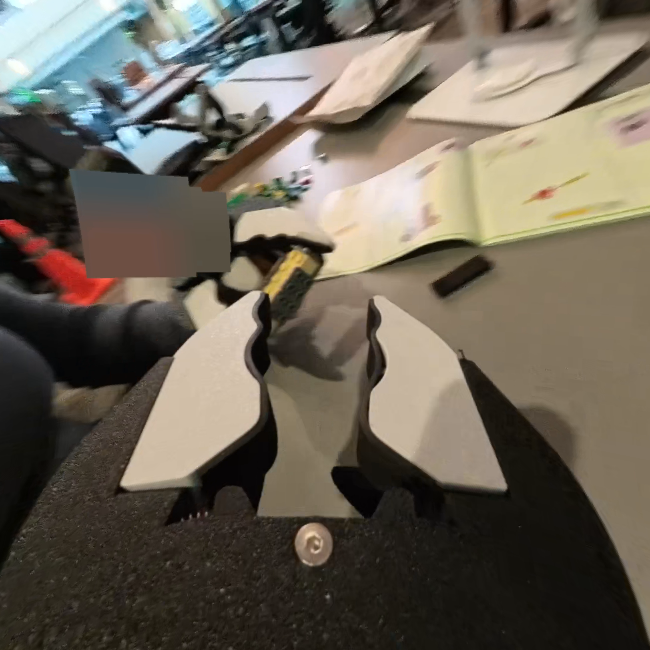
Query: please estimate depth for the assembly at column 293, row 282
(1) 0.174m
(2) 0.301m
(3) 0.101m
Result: (1)
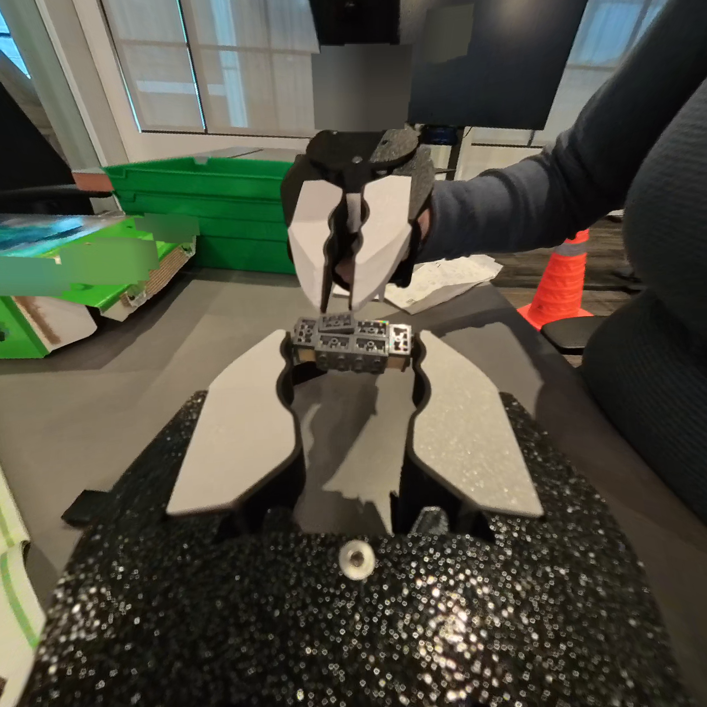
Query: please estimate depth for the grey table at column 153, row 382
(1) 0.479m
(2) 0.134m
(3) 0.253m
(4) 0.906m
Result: (3)
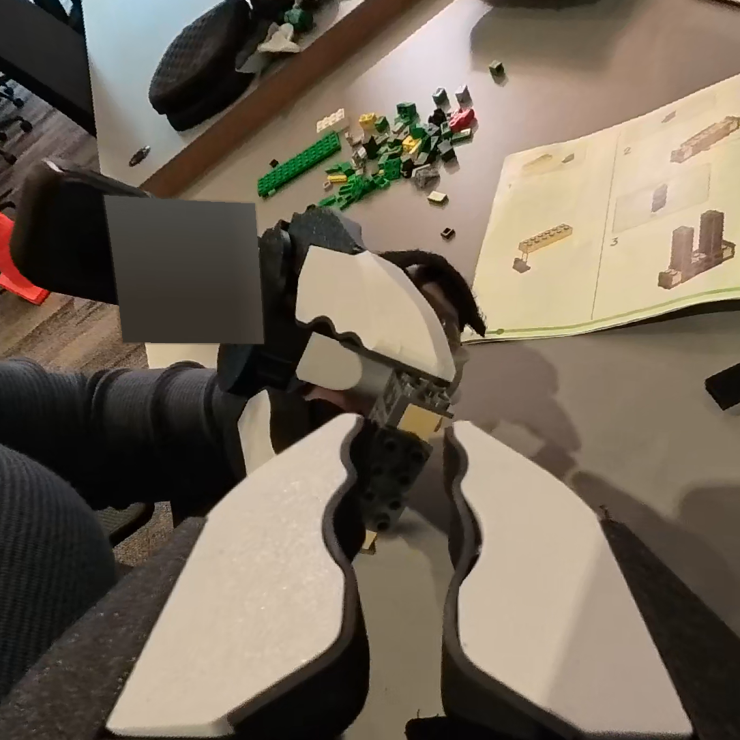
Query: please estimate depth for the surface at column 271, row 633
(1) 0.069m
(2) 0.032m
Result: (1)
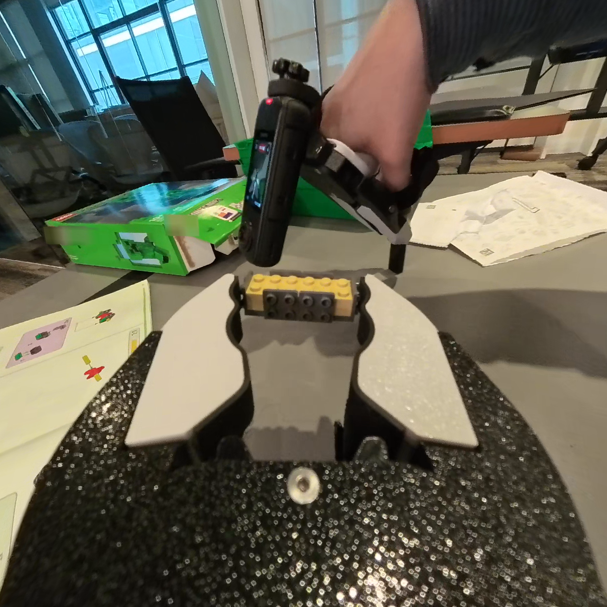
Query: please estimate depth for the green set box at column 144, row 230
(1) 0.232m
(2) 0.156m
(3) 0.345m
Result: (3)
